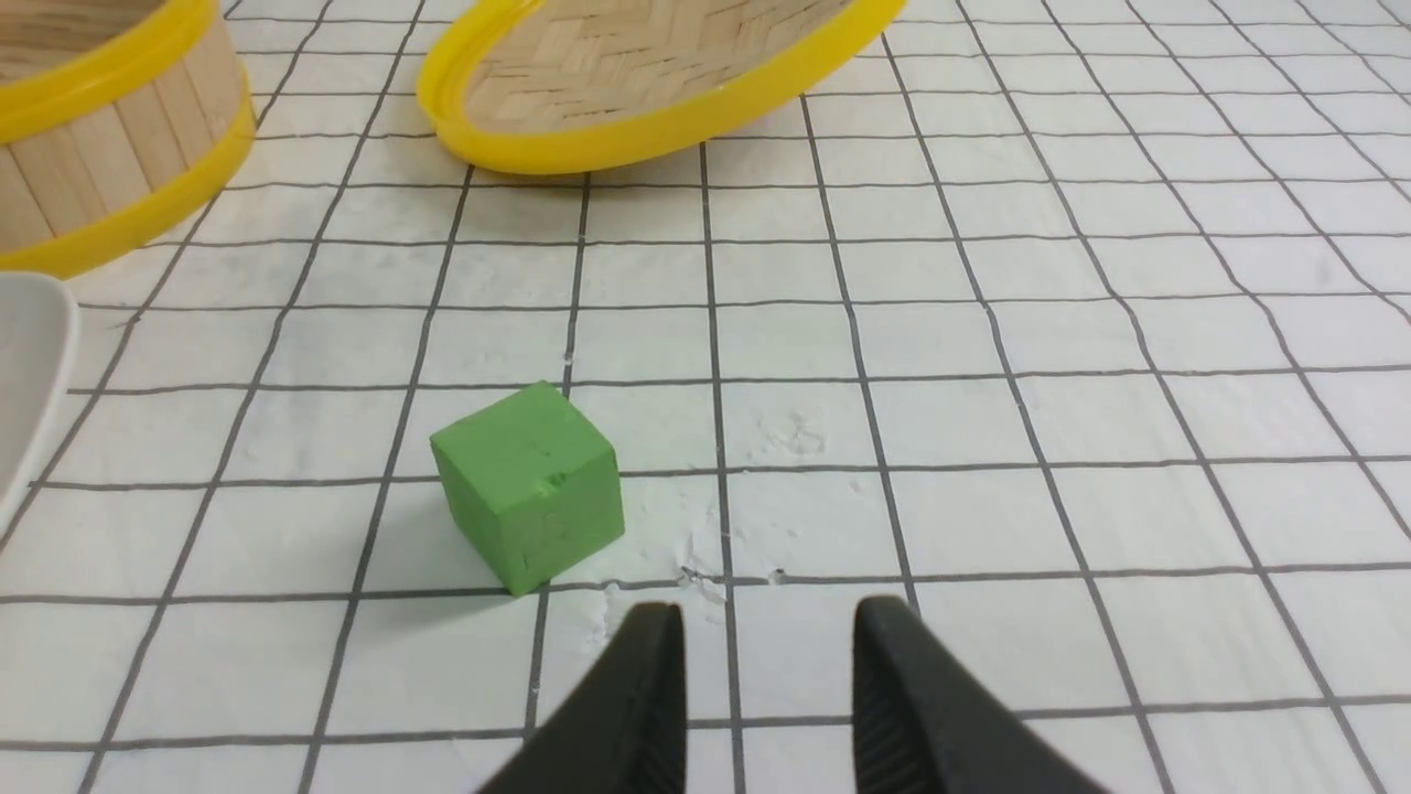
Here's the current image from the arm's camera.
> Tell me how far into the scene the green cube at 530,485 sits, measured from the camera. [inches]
Somewhere near 9.5in.
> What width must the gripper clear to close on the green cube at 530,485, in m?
Around 0.046m across.
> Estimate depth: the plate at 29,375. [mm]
291mm.
